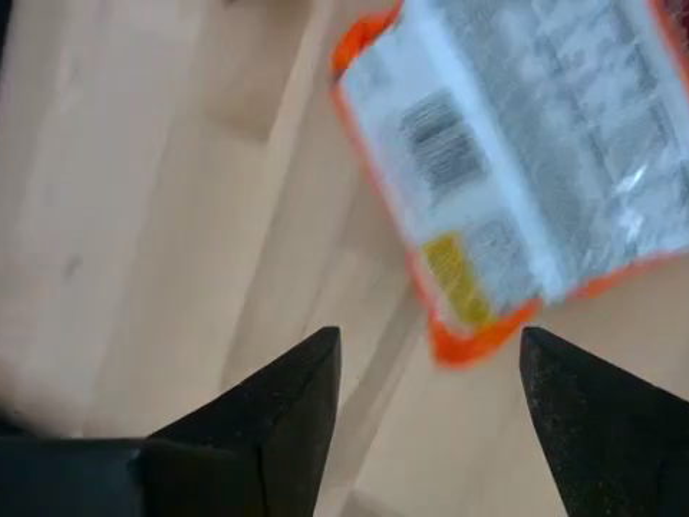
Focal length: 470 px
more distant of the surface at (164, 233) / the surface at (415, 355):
The surface at (164, 233)
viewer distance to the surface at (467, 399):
19.9 cm
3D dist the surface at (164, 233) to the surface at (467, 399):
16.8 cm
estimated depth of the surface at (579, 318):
18.0 cm
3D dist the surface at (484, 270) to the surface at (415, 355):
6.4 cm
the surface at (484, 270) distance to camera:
15.6 cm
